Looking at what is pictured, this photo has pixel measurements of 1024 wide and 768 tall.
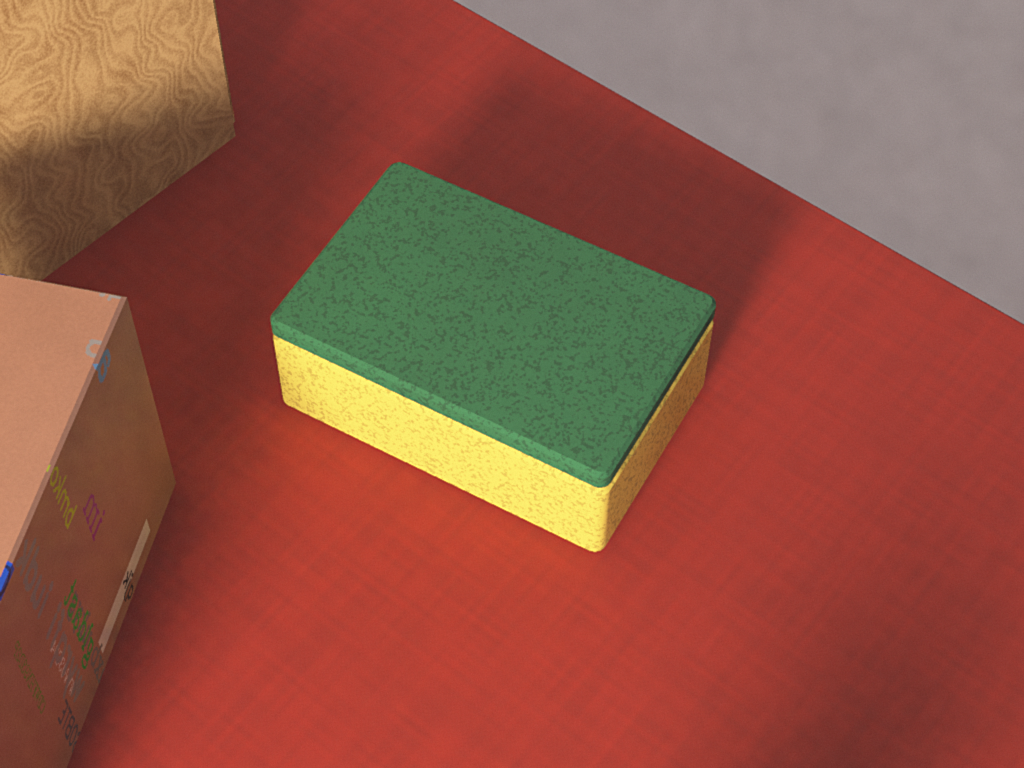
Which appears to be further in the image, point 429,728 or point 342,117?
point 342,117

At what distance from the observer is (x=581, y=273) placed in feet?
1.433

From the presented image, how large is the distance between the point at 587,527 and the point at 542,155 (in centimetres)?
12.3

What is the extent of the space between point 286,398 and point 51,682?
99 mm

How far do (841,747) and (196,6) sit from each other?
9.20 inches

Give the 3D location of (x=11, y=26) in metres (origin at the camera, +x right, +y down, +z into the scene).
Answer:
(-0.111, -0.079, 0.418)

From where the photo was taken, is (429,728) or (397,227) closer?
(429,728)

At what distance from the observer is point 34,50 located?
42.8 cm

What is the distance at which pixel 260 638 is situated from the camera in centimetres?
42.1

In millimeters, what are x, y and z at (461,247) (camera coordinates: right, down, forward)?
(-12, -32, 441)

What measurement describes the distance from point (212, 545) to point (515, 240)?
0.100 metres

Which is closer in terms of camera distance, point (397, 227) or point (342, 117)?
point (397, 227)

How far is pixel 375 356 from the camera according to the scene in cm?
42.3

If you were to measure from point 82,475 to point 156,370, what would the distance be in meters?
0.088

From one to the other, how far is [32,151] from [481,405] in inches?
5.00

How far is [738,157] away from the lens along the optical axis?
1.083 meters

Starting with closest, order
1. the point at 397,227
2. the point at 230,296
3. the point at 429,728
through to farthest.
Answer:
the point at 429,728 → the point at 397,227 → the point at 230,296

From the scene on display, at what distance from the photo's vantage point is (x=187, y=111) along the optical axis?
485mm

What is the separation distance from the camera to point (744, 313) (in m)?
0.474

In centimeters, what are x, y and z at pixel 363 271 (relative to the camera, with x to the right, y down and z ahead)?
(-3.4, -2.6, 43.7)

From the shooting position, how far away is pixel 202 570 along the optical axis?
16.96 inches

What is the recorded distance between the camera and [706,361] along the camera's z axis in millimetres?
450

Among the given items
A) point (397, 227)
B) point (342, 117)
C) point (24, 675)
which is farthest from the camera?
point (342, 117)
